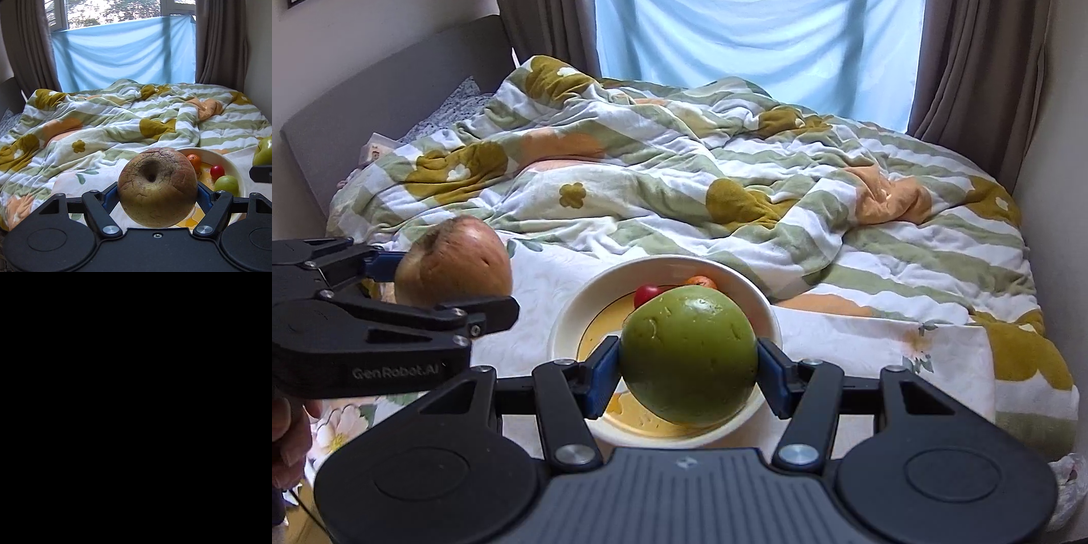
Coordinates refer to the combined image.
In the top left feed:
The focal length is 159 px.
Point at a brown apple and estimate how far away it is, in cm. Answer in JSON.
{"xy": [156, 186], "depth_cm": 9.4}
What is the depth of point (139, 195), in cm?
9.4
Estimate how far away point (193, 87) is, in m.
1.120
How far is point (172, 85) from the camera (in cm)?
110.3
